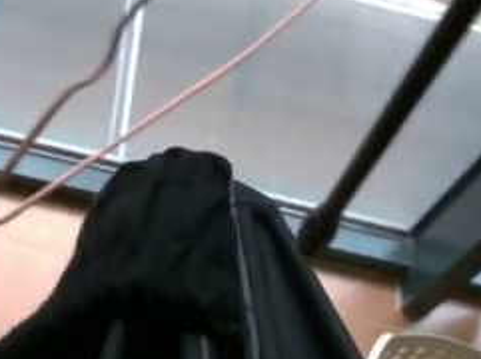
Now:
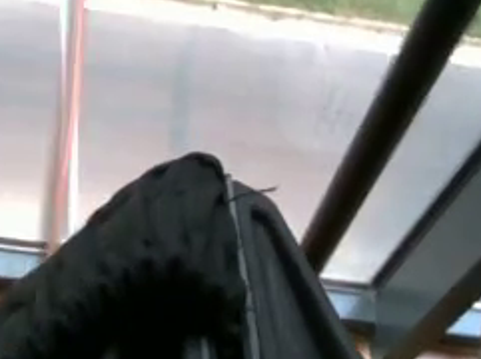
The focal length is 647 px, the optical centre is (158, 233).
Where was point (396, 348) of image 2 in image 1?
[424, 292]
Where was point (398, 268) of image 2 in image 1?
[435, 220]
